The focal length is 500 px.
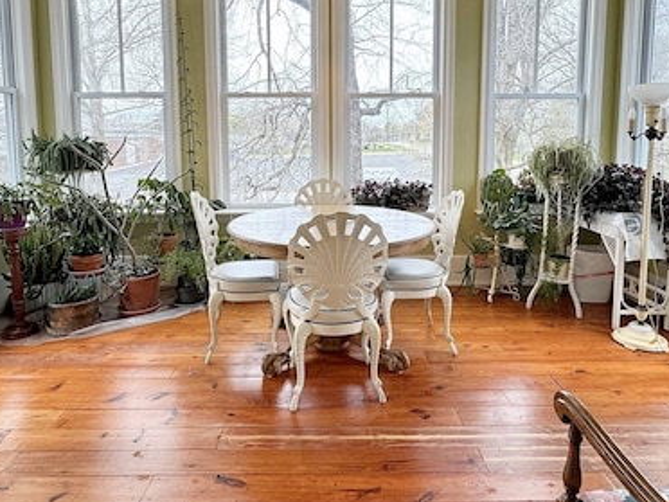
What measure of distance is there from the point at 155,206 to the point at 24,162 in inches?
40.4

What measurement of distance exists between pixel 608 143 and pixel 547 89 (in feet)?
2.05

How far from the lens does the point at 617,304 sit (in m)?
3.12

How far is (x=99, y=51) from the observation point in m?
3.68

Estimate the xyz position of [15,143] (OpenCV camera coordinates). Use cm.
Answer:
(-232, -80, 358)

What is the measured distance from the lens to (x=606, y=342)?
3.03m

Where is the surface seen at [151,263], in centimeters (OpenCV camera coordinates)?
(-129, 6, 362)

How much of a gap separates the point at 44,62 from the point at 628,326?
14.3 ft

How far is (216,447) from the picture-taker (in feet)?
6.81

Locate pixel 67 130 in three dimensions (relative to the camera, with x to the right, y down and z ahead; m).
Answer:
(-2.04, -0.94, 3.76)

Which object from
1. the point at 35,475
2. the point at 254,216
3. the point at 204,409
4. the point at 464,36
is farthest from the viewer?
the point at 464,36

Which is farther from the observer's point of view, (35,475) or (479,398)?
(479,398)

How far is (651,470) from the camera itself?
1.93 m

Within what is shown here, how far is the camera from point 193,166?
3855 mm

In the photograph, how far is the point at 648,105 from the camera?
2685 millimetres

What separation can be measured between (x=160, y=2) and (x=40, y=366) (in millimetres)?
2598

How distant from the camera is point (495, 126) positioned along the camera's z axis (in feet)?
12.6

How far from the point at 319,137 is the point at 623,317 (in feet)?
7.95

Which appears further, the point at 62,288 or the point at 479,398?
the point at 62,288

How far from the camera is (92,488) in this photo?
187 centimetres

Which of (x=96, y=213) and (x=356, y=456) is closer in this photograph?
(x=356, y=456)

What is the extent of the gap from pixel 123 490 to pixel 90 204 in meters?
2.07

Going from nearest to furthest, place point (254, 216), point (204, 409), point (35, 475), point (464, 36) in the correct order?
point (35, 475) < point (204, 409) < point (254, 216) < point (464, 36)
